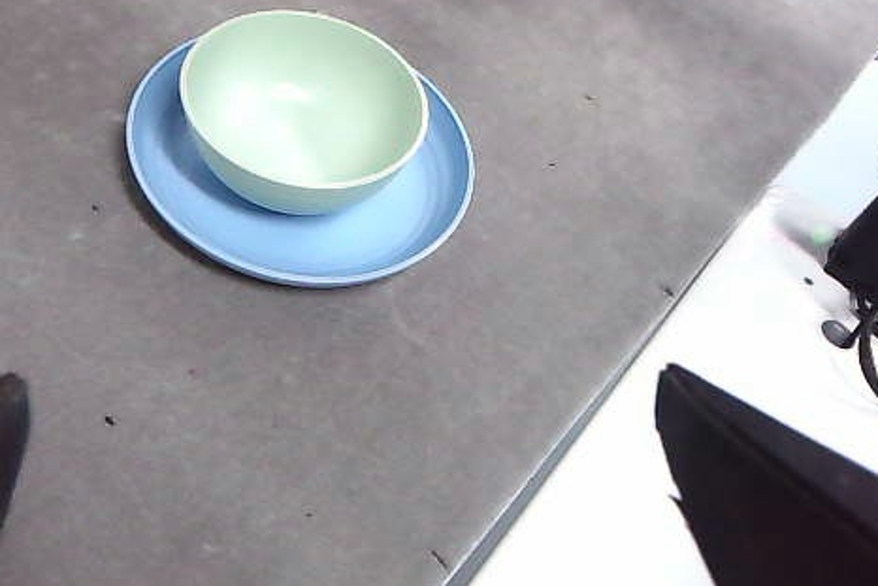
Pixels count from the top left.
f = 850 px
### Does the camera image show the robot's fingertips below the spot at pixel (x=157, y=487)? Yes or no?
no

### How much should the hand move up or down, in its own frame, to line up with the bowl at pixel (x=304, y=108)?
down: 66 millimeters

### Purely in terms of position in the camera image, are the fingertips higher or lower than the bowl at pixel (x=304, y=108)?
lower

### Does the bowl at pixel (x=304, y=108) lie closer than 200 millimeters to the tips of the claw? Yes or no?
no

